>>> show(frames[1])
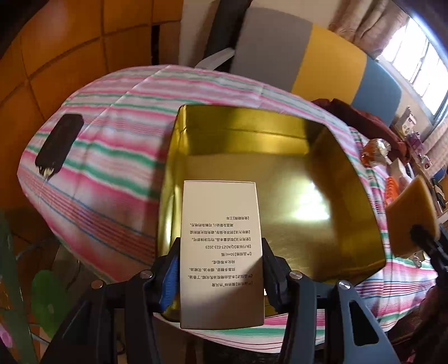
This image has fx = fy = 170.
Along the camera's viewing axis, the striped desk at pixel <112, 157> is 0.21 m out.
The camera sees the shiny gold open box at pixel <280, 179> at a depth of 0.23 m.
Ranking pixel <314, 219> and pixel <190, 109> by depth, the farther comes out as pixel <190, 109>.
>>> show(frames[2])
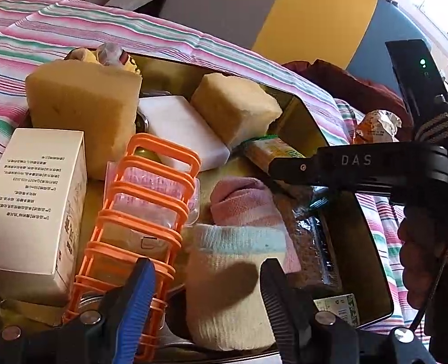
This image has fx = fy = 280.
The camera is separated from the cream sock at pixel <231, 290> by 0.13 m.
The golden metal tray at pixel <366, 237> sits 0.20 m from the camera.
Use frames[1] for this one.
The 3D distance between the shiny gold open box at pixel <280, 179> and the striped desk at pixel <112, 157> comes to 0.24 m.
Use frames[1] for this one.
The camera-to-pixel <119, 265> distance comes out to 0.14 m.
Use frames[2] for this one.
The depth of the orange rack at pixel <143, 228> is 0.13 m.
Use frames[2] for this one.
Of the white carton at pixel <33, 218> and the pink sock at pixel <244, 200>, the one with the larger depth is the pink sock.
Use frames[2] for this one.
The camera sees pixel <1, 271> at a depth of 0.08 m.
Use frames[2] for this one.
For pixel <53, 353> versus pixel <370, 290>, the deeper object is pixel <370, 290>.
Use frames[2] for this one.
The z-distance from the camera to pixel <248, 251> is 0.13 m.
